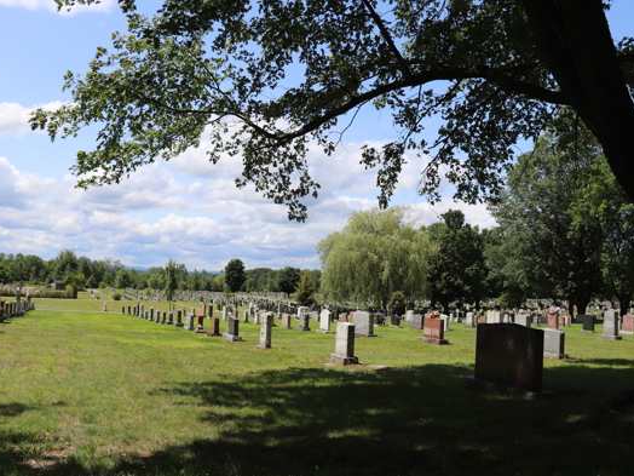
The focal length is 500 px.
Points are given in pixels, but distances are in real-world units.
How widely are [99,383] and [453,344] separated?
14.3 metres

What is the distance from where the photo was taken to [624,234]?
36.4 metres

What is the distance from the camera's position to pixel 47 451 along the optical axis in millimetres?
5359

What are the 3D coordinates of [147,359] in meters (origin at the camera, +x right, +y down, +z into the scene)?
(-4.41, 3.14, 13.01)

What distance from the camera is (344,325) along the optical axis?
13.7 meters

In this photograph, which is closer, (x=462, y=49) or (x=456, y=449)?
(x=456, y=449)

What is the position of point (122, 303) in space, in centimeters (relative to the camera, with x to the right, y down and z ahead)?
(-2172, 732, 5614)

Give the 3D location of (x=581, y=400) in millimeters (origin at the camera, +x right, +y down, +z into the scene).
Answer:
(4213, 2585, 7888)

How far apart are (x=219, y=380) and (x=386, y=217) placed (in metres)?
35.1

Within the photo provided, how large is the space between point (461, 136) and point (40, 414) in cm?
986

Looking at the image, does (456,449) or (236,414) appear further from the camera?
(236,414)

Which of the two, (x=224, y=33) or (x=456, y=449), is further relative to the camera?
(x=224, y=33)

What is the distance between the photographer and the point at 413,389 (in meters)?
9.05

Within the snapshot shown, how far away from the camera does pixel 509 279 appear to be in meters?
41.8

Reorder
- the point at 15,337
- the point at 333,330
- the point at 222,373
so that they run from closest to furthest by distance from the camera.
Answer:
1. the point at 222,373
2. the point at 15,337
3. the point at 333,330

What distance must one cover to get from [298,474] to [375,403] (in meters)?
3.21

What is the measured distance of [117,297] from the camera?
62.7 meters

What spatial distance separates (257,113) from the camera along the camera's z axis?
1090 cm

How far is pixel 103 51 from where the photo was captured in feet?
33.7

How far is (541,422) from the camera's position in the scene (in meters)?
6.82

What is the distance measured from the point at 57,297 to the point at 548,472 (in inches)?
2576

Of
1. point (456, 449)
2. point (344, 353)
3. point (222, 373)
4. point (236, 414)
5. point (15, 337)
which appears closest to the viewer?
point (456, 449)

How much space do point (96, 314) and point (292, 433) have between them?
3514 centimetres
